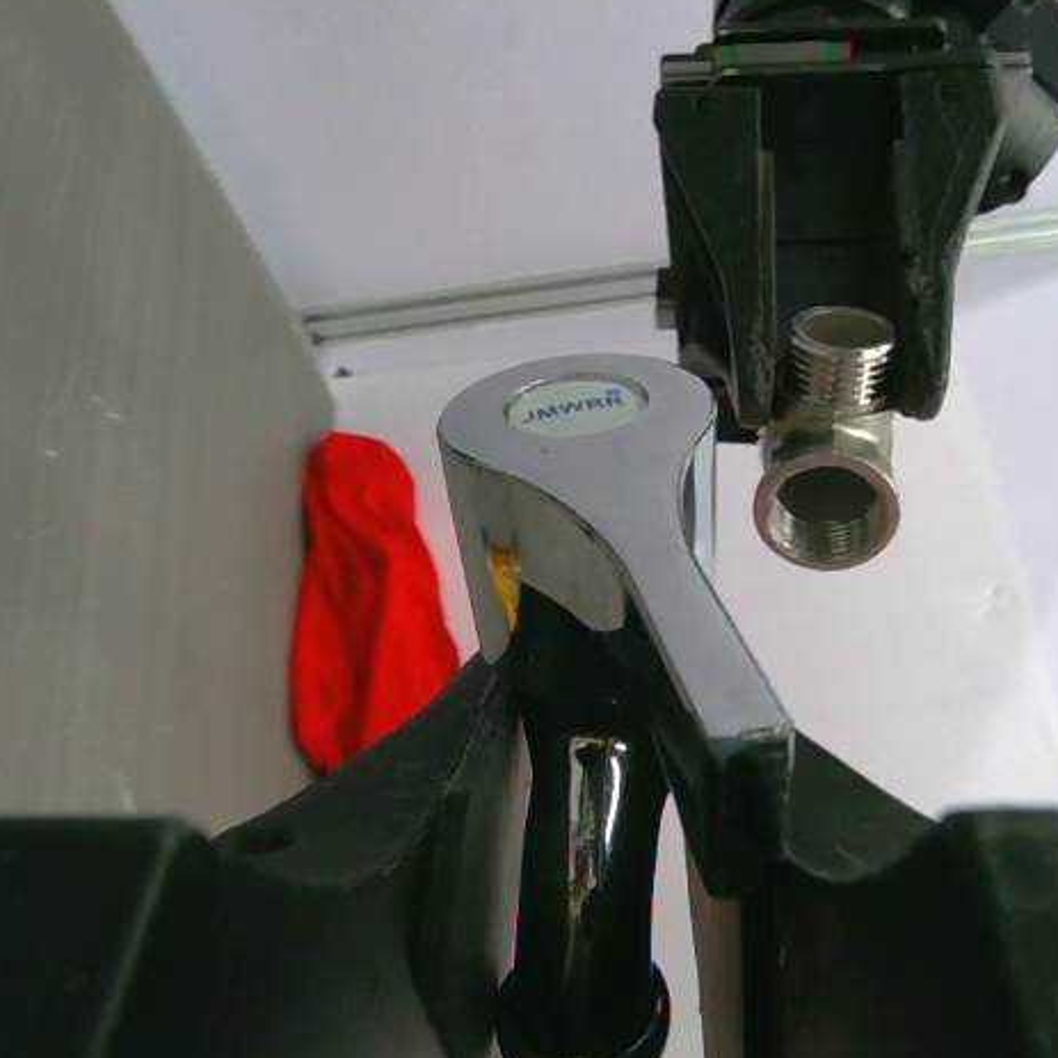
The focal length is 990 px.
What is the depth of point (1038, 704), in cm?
80.9
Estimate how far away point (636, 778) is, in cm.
10.1
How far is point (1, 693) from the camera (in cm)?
37.6
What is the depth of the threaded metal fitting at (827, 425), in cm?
17.9
